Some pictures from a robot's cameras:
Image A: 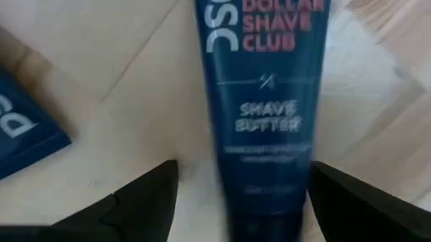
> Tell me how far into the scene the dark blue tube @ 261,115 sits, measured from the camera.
8.6 cm.
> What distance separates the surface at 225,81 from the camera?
8.5 cm.
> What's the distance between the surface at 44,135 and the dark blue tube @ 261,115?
8.3 cm.
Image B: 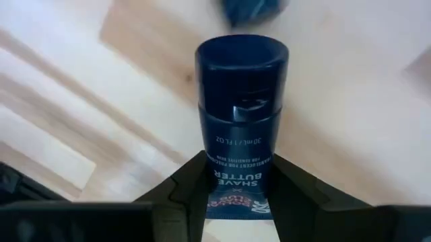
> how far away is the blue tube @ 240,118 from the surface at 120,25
11.2 cm.
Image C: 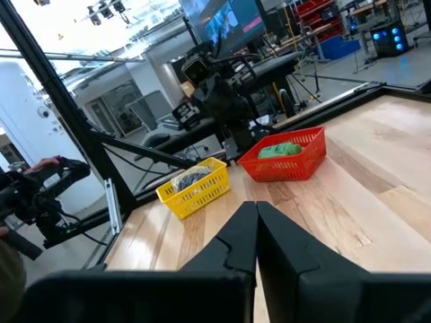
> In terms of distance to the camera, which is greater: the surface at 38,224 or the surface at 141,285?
The surface at 38,224.
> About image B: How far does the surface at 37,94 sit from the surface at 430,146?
27.6 cm.
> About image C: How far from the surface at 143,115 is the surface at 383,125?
277.5 cm.
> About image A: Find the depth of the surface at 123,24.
9.7 cm.
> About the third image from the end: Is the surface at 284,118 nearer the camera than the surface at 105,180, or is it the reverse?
The surface at 284,118.
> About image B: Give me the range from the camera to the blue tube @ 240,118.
6.8 cm.
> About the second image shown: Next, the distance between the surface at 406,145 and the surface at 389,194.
4.1 cm.
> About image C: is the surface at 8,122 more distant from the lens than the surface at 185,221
Yes.
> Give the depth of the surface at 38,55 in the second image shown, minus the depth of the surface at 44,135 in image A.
4.5 cm.
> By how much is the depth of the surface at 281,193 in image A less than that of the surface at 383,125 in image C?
47.1 cm.
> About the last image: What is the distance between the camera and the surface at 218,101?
58.5 cm.
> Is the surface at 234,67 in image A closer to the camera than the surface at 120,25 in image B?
Yes.
